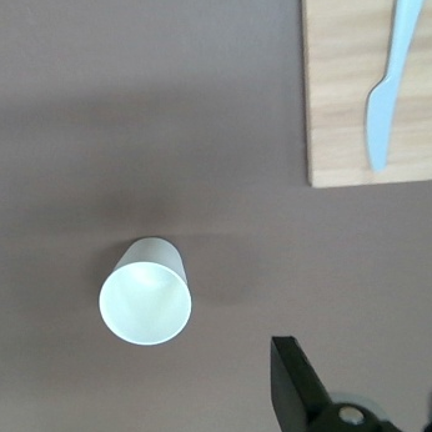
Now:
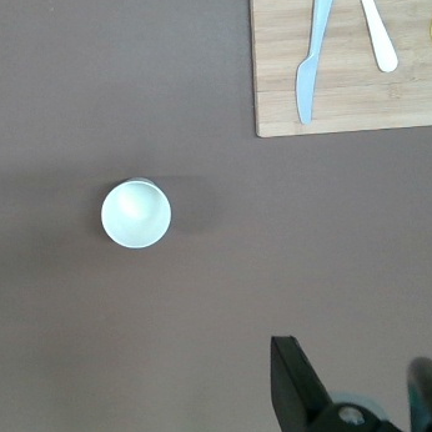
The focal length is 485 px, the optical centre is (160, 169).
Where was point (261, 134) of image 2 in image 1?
[315, 183]
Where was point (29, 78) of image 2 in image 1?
[6, 112]
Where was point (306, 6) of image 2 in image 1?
[384, 7]
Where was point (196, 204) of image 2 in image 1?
[227, 270]
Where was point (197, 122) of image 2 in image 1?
[229, 167]
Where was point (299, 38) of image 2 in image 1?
[372, 52]
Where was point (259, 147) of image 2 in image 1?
[311, 200]
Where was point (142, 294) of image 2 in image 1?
[160, 375]
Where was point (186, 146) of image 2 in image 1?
[214, 198]
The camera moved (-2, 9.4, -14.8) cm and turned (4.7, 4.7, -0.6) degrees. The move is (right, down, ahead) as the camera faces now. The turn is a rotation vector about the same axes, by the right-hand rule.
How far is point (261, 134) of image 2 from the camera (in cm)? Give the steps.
Same point in image 1: (315, 183)
Lens distortion: small
With the camera's turn undone = (315, 183) rotated by (-4.7, -4.7, 0.6) degrees = (273, 224)
Disparity in y = 224 - 134 = 90 px
Pixels from centre = 224 - 169 = 55 px
Depth = (focal length × move down - pixels from centre × move ahead) / disparity = (485 × 9.4 - 55 × (-14.8)) / 90 = (4559 - (-814)) / 90 = 5373 / 90 = 59.7 cm
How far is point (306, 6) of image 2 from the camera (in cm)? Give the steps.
Same point in image 1: (384, 7)
Lens distortion: small
With the camera's turn undone = (384, 7) rotated by (-4.7, -4.7, 0.6) degrees = (334, 57)
Disparity in y = 57 - 6 = 51 px
Pixels from centre = 57 - 169 = -112 px
Depth = (focal length × move down - pixels from centre × move ahead) / disparity = (485 × 9.4 - (-112) × (-14.8)) / 51 = (4559 - 1657.6) / 51 = 2901.4 / 51 = 56.9 cm
